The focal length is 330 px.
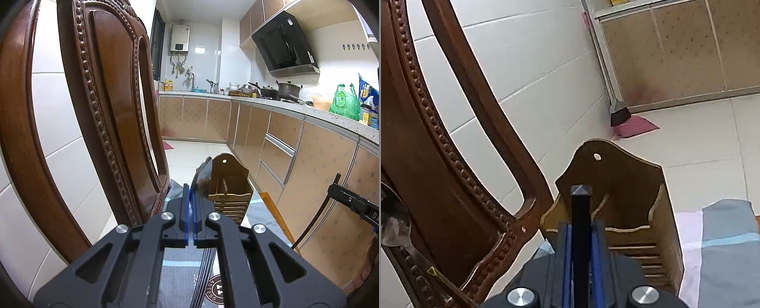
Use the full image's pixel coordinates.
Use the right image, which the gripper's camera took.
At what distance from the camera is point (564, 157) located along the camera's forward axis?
155.3 cm

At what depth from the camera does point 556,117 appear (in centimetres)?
152.9

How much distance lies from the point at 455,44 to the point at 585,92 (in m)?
1.399

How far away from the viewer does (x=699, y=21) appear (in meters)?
1.944

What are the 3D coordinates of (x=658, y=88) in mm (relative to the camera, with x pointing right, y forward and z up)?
(633, 2294, 468)

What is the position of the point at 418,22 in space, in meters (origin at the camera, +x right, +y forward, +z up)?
(-0.462, 0.871, 0.391)

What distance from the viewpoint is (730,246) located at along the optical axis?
39.6 cm

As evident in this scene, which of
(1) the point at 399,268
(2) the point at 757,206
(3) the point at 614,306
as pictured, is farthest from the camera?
(2) the point at 757,206

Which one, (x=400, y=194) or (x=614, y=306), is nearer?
(x=614, y=306)

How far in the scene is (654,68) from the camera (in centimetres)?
223.2

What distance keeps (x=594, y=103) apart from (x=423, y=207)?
5.331ft

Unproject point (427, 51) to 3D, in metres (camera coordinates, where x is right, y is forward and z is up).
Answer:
(-0.434, 0.903, 0.304)

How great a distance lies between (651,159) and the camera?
5.581 ft

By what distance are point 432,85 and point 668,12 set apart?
1.685m

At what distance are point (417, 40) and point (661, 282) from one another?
2.941 ft

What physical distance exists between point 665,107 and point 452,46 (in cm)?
206.1

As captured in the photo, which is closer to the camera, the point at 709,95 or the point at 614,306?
the point at 614,306

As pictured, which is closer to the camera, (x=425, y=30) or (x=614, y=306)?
(x=614, y=306)

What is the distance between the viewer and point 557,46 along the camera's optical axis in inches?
63.66

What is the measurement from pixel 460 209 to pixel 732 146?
1.450 m

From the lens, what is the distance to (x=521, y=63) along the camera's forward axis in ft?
4.362

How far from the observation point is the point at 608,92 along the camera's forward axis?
6.964 feet

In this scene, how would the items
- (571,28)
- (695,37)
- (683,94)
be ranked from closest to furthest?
(571,28)
(695,37)
(683,94)
